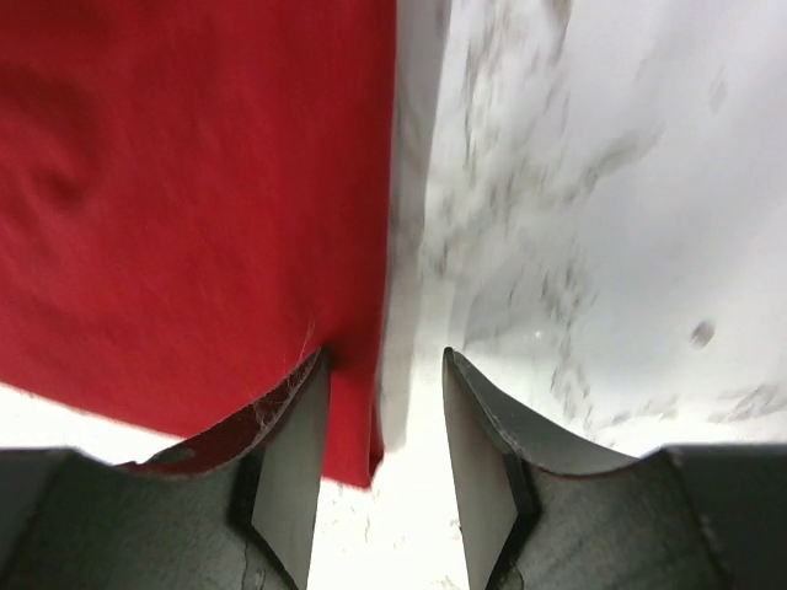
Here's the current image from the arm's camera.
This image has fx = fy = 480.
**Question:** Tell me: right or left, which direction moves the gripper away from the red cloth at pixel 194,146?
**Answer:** right

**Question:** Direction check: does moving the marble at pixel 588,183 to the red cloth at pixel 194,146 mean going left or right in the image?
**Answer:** left

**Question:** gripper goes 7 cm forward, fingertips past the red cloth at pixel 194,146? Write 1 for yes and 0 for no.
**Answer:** 1

